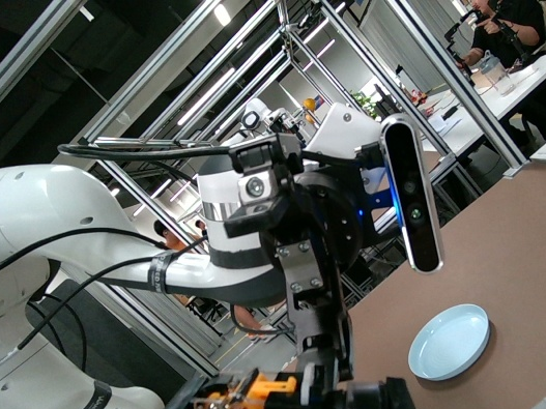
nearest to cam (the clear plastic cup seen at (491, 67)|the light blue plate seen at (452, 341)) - The light blue plate.
